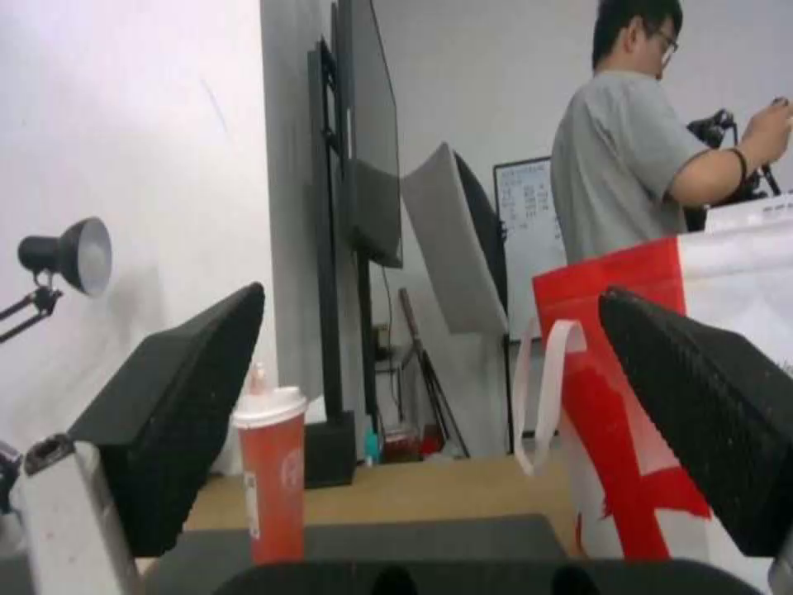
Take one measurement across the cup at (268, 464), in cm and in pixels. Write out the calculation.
True size ≈ 7.2 cm
Edge pixels: (242, 464), (304, 465)
Apparent size = √((304 − 242)² + (465 − 464)²) = 62 px
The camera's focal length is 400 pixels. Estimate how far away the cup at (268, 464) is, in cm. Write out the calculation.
Depth = focal length × true size / apparent size = 400 × 7.2 / 62 = 46.5 cm
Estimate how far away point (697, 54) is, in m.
2.871
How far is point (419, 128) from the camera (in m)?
3.224
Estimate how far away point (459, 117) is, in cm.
317.9
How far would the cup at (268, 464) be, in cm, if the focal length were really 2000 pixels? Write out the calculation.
Depth = focal length × true size / apparent size = 2000 × 7.2 / 62 = 232.3 cm
